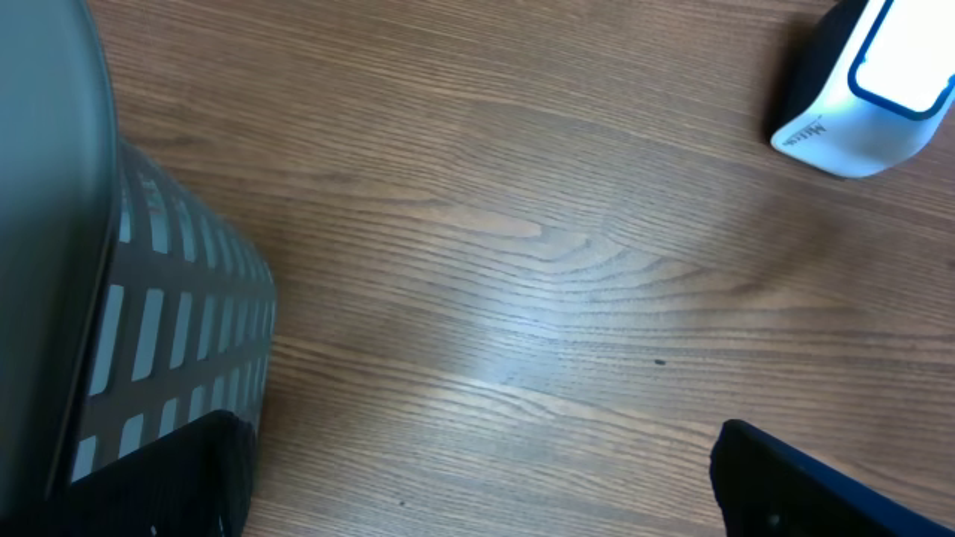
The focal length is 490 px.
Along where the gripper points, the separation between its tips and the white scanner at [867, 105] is 27.9 centimeters.
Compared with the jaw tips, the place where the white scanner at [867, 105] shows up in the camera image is higher.
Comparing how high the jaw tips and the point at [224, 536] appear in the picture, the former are higher.
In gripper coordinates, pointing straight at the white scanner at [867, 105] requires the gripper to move up.
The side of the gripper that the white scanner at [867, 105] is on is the right.
